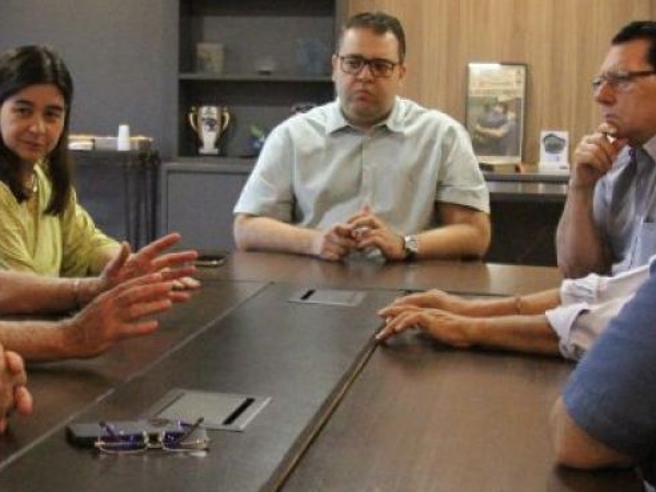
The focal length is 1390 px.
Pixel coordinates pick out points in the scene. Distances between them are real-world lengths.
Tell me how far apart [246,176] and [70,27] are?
4.83 feet

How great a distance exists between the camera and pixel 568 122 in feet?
25.3

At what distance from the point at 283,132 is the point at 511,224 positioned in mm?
1521

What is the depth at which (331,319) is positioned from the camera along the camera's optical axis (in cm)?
288

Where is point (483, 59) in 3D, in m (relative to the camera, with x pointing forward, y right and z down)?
(7.74, 0.85, -1.03)

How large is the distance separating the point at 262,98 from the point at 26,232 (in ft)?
15.0

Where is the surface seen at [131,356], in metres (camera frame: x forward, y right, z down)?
(2.39, -0.34, 0.19)

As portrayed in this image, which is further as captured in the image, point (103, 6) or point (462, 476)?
point (103, 6)

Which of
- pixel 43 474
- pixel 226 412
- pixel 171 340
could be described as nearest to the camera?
pixel 43 474

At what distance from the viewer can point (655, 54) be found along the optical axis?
3599 millimetres

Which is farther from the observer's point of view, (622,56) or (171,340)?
(622,56)

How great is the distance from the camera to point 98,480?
1.63 m

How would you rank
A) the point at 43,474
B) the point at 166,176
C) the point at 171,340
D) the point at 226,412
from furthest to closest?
1. the point at 166,176
2. the point at 171,340
3. the point at 226,412
4. the point at 43,474

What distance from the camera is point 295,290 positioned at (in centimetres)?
330

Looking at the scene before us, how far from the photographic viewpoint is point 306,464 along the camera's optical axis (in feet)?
5.74

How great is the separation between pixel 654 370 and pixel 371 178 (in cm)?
266

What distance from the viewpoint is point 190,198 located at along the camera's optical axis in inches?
297

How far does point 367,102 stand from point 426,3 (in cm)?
360

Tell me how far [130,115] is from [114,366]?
580 centimetres

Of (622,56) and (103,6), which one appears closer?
(622,56)

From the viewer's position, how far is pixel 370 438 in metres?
1.91

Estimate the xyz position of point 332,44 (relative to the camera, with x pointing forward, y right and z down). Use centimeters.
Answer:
(776, 2, -112)

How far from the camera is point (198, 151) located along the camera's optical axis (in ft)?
26.1
